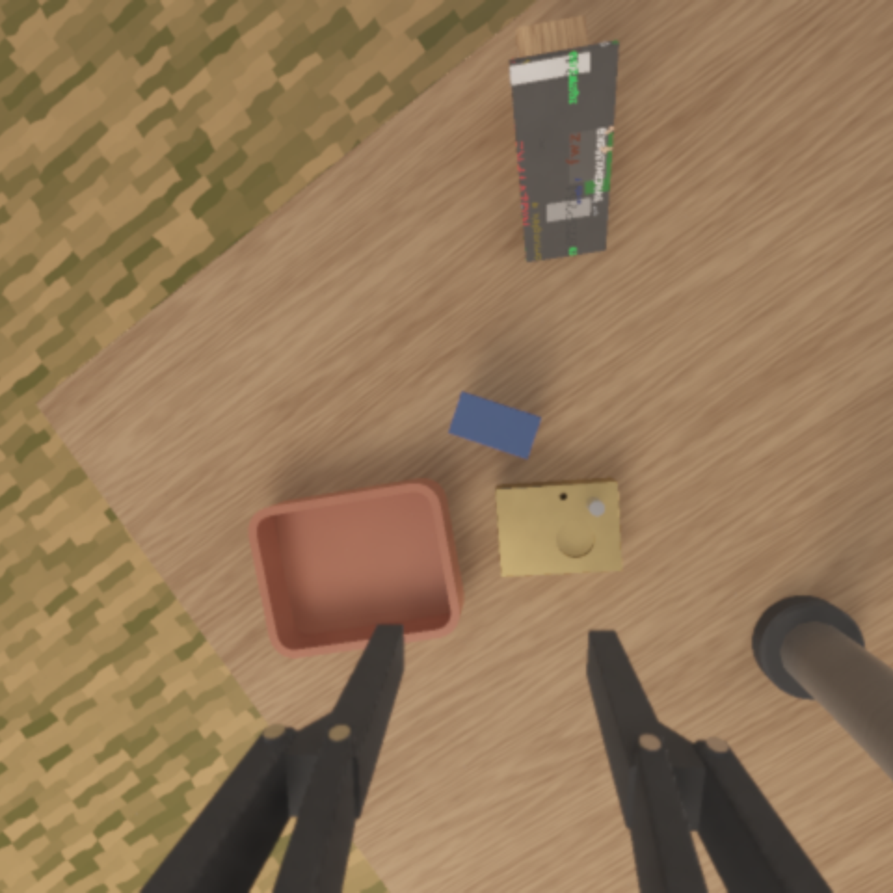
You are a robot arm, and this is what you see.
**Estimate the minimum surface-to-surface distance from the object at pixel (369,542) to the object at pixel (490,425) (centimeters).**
5.3 cm.

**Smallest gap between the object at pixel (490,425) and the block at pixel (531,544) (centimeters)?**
2.7 cm.

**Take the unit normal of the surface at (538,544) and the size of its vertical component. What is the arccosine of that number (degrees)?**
0°.

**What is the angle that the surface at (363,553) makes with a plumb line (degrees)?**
90°.

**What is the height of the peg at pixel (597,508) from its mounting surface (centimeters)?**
2.2 cm.

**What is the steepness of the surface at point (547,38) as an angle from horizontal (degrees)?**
0°.

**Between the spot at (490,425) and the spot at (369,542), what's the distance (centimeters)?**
17.4 cm.

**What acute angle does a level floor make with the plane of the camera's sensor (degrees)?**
10°.

